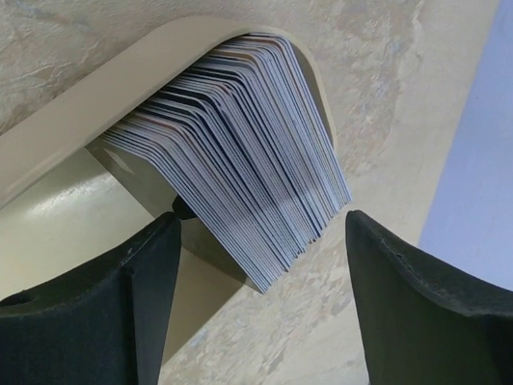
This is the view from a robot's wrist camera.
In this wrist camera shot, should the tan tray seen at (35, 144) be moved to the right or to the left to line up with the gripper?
right
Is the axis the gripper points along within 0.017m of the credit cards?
no
